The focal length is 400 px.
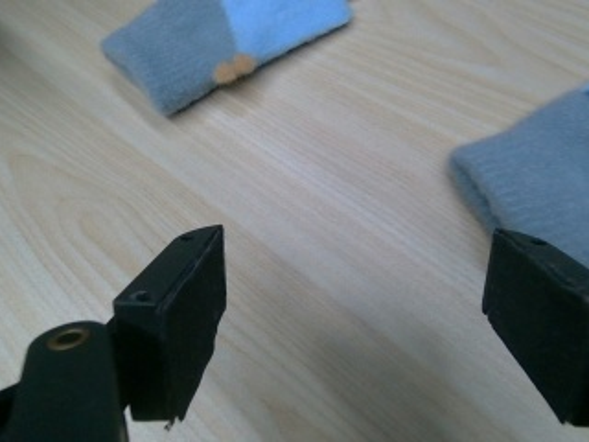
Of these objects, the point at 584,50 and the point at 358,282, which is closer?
the point at 358,282

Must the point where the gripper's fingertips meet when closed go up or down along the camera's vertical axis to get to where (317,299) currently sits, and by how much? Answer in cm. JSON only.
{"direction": "down", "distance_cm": 2.0}

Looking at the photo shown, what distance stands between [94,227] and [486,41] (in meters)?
0.188

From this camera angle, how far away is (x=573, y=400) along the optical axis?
0.065m

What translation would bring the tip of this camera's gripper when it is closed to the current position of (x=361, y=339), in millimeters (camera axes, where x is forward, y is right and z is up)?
(16, 7, -32)

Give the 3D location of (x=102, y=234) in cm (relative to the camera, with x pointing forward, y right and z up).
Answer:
(15.8, -7.4, -0.5)

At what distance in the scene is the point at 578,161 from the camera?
13.0cm

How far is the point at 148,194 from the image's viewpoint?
16.4 cm

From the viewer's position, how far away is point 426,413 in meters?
0.116

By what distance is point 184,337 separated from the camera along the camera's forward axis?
2.86 inches

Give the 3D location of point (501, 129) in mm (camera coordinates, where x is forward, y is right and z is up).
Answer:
(157, 84, 37)

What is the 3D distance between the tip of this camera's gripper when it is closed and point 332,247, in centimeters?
3.2

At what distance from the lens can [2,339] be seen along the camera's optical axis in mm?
143

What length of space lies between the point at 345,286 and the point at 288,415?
0.144ft

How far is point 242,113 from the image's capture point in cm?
17.8

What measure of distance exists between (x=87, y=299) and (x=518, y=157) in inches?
6.28

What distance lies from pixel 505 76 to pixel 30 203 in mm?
208

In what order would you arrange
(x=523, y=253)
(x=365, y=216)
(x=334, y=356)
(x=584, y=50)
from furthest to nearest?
1. (x=584, y=50)
2. (x=365, y=216)
3. (x=334, y=356)
4. (x=523, y=253)

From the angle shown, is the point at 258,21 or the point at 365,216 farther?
the point at 258,21

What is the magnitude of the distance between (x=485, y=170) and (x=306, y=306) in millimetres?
77

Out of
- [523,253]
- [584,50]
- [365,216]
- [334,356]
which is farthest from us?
[584,50]

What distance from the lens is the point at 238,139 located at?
0.171 meters

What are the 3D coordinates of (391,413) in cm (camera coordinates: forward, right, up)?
(11.7, 2.9, -5.7)

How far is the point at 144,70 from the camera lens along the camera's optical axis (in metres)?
0.173

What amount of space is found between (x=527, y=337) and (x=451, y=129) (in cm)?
10.3

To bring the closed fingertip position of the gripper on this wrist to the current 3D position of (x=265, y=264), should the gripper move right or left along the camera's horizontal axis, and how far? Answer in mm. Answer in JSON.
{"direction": "left", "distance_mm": 25}

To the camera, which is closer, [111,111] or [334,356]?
[334,356]
